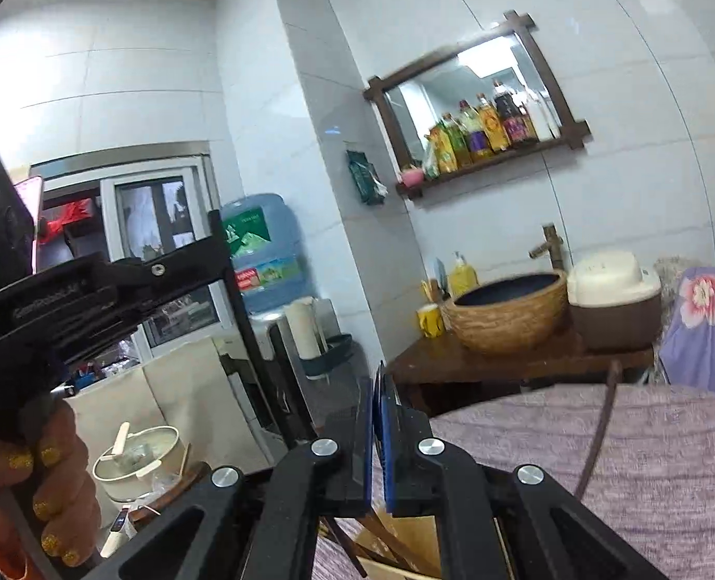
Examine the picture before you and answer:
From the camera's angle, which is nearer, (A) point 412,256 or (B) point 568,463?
(B) point 568,463

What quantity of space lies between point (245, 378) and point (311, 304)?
1.405 ft

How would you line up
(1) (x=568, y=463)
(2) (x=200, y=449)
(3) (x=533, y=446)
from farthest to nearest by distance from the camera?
(2) (x=200, y=449)
(3) (x=533, y=446)
(1) (x=568, y=463)

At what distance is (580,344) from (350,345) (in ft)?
2.248

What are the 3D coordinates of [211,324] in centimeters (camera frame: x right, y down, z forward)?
(-57.9, 13.3, 117.0)

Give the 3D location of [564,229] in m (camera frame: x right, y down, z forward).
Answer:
(0.707, -0.215, 0.919)

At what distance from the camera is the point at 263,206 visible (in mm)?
1000

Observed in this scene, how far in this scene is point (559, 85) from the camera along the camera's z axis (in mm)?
770

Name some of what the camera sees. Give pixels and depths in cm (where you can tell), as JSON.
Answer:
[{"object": "basket", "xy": [411, 565]}, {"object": "rice cooker", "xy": [613, 300], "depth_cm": 48.7}, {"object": "brown chopstick", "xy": [600, 425]}]

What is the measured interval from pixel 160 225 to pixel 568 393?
137.4cm

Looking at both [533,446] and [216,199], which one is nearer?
[533,446]

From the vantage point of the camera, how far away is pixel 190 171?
1.145 metres

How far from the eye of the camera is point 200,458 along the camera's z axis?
3.104 ft

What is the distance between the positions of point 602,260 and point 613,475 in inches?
20.58

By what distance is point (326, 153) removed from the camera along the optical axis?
3.271 ft

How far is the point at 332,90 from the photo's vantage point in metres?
1.077

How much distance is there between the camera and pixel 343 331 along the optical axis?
111.6 centimetres

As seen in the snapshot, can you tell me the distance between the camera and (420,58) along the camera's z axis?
1.006 meters
